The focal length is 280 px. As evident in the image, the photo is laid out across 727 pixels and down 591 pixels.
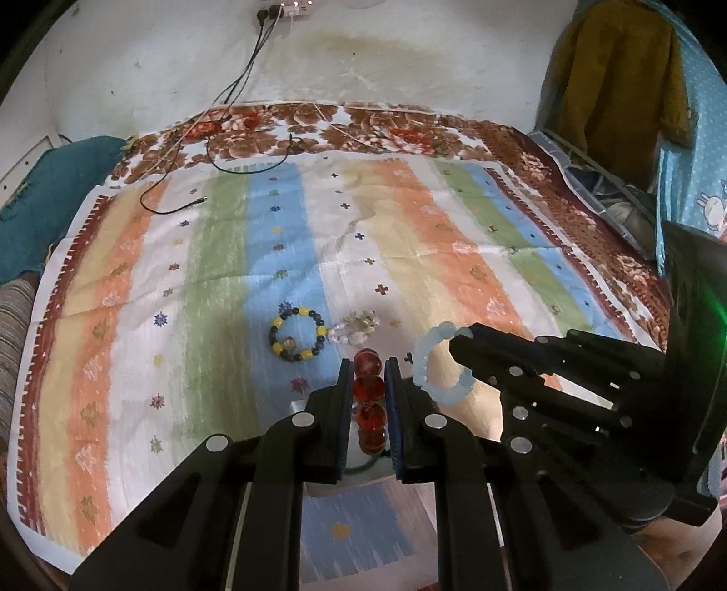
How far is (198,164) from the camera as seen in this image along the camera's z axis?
1.865 feet

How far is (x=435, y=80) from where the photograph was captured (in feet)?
2.549

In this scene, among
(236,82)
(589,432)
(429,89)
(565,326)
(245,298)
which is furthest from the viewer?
(429,89)

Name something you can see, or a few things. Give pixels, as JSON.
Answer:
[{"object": "black cable", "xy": [197, 202]}, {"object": "teal cushion", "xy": [41, 191]}, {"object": "wall socket", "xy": [284, 6]}, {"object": "yellow-and-black bead bracelet", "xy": [298, 334]}, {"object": "pale stone bracelet", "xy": [358, 325]}, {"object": "red bead bracelet", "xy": [369, 409]}]

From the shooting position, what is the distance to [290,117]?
28.71 inches

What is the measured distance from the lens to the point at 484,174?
761mm

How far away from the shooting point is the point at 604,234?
0.702 metres

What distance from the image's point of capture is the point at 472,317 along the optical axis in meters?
0.408

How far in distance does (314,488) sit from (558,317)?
48.6 centimetres

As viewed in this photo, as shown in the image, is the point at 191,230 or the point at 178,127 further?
the point at 178,127

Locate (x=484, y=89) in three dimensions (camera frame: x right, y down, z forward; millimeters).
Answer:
(468, -849, 817)

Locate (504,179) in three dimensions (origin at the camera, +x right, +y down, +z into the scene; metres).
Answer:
(0.455, -0.400, 0.792)

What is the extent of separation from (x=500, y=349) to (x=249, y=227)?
1.483 feet

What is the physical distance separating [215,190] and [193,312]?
32.3 cm

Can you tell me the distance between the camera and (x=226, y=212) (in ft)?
1.537

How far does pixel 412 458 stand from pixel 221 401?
279mm

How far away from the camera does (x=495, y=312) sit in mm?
423

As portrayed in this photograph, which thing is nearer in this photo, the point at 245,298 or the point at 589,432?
the point at 589,432
